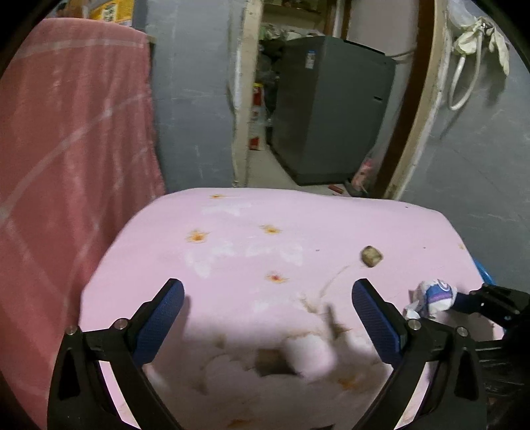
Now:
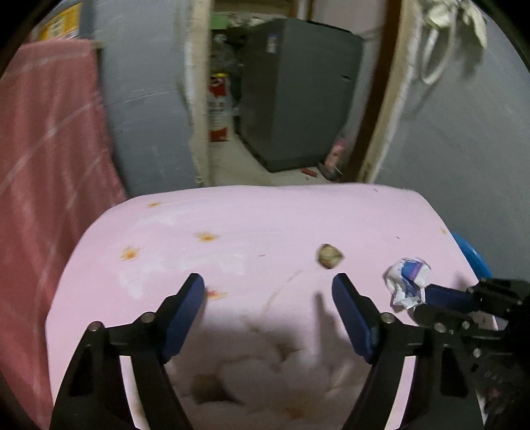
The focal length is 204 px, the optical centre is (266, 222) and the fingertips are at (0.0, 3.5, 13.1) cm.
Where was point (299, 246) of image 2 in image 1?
[347, 246]
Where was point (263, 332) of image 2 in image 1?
[320, 314]
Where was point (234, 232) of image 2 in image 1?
[294, 228]
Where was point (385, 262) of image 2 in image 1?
[415, 267]
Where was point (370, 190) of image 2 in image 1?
[402, 206]
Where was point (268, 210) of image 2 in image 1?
[322, 214]
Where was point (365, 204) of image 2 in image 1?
[399, 217]
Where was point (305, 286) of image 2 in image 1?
[352, 279]
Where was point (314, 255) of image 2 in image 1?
[359, 255]
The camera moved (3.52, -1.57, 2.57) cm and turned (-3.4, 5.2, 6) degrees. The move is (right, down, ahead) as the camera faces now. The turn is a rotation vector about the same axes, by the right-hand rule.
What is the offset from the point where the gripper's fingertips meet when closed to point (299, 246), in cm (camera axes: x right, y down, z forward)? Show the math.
In image 1: (347, 246)
Lens distortion: too large to triangulate
Depth by eye ~ 16.5 cm
Right of the camera = (x - centre x) * depth / focal length = (299 - 266) * 16.5 / 204 = 2.7 cm
Down from the camera = (y - centre y) * depth / focal length = (246 - 222) * 16.5 / 204 = 1.9 cm
Offset = (right, down, depth) - fingertips = (2.7, 1.9, 16.5) - (0.0, 3.5, 13.1) = (2.7, -1.6, 3.4) cm
Between the fingers? no
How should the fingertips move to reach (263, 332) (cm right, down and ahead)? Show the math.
In image 1: (320, 314)
Lens distortion: too large to triangulate
Depth by eye ~ 11.7 cm
Right of the camera ~ -0.1 cm
Down from the camera ~ 7.1 cm
Offset = (right, down, depth) - fingertips = (-0.1, 7.1, 11.7) - (0.0, 3.5, 13.1) = (-0.1, 3.6, -1.4) cm
Between the fingers? no
